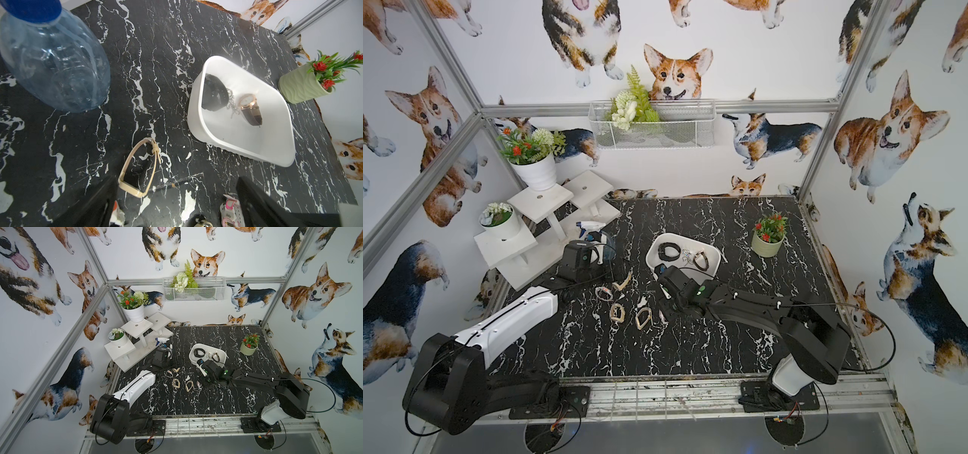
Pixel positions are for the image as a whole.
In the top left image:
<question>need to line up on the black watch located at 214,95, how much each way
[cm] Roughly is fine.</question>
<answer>right by 7 centimeters, up by 0 centimeters</answer>
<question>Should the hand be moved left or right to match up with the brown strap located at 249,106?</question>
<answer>right</answer>
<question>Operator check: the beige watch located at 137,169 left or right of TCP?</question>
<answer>left</answer>
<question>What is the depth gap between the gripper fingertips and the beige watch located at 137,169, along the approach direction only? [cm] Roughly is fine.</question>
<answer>7 centimeters</answer>
